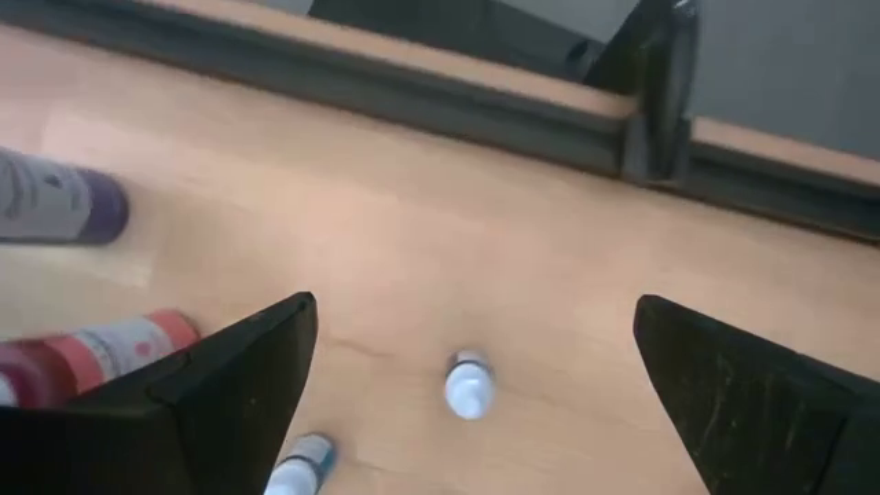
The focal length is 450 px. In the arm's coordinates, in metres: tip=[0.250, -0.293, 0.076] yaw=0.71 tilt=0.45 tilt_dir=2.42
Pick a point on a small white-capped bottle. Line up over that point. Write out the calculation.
Small white-capped bottle: pixel (468, 382)
Going straight down, the gripper lands at: (476, 306)
Offset right in the picture ≈ -0.003 m
Offset up in the picture ≈ -0.022 m
Picture right, in the arm's axes = (cos(yaw), sin(yaw)) = (cos(0.71), sin(0.71)) = (0.758, 0.652)
Picture up, in the arm's axes = (-sin(yaw), cos(yaw)) = (-0.652, 0.758)
Move = offset right * picture right + offset up * picture up = -0.003 * (0.758, 0.652) + (-0.022) * (-0.652, 0.758) = (0.012, -0.019) m
New position = tip + move = (0.250, -0.293) + (0.012, -0.019) = (0.262, -0.312) m
Length of the move = sqrt(0.012^2 + (-0.019)^2) = 0.022 m
Lined up before the move (within 0.02 m)? 0.022 >= 0.02, so no
